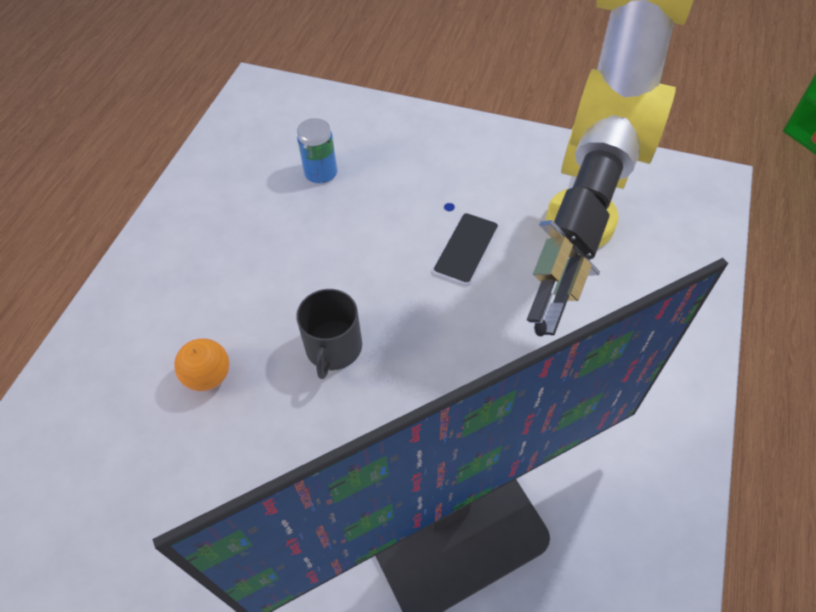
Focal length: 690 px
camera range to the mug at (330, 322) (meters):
1.110
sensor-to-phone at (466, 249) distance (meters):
1.182
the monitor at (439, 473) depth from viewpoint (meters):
0.698
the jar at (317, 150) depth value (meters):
1.208
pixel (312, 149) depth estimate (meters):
1.205
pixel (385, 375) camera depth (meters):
1.060
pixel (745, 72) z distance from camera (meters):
2.602
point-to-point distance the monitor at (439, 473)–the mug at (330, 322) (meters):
0.464
